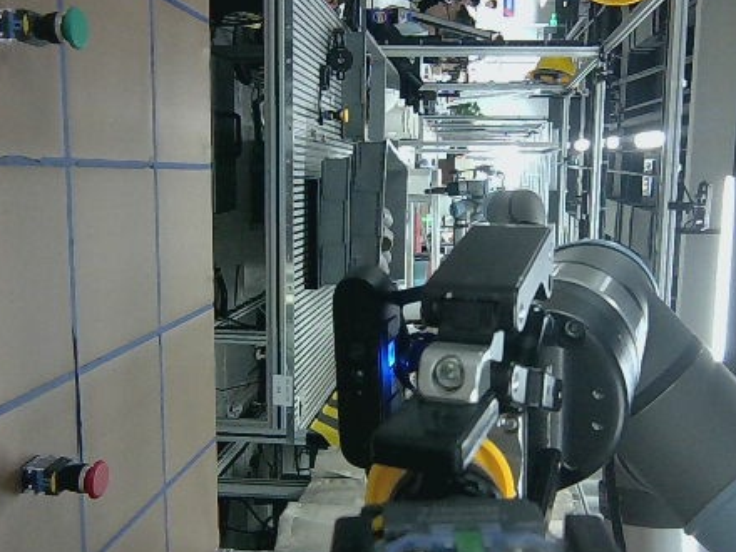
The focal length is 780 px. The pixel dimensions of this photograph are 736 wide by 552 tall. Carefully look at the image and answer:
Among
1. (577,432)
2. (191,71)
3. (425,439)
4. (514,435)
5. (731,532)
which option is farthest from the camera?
(191,71)

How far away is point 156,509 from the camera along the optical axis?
1.155 meters

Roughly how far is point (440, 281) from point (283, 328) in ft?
5.928

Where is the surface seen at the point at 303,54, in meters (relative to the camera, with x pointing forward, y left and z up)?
(2.026, 0.166, 0.574)

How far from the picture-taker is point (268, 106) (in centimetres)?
190.7

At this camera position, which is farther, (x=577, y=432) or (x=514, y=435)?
(x=577, y=432)

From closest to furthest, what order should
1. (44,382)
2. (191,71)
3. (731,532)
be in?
(731,532) → (44,382) → (191,71)

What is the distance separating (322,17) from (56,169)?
1533 millimetres

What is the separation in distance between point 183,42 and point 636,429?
39.81 inches

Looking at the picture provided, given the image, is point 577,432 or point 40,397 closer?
point 577,432

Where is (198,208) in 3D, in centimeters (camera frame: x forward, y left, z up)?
(129.2, 27.8, 11.1)

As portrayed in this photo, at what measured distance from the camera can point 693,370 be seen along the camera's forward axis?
0.392 m

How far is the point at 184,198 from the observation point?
1.231m

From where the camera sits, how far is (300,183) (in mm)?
2041

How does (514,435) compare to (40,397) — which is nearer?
(514,435)

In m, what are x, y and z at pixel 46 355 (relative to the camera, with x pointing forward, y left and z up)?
(0.850, 0.345, -0.085)

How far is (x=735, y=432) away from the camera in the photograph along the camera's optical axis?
0.385 meters

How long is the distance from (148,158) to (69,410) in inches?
14.65

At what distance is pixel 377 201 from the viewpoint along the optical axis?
7.213 feet

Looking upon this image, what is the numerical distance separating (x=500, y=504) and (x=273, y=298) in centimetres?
184.7

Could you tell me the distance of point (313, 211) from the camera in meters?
2.213

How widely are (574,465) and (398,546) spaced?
16.3cm

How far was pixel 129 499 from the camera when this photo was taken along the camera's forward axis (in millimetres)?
1063
